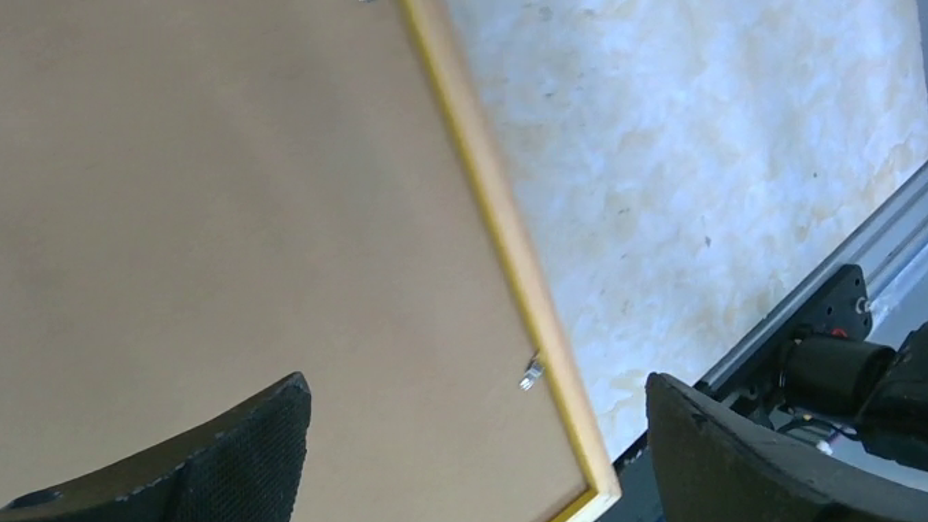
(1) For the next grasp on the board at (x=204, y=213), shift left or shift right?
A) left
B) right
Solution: A) left
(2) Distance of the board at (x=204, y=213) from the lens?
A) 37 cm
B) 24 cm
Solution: B) 24 cm
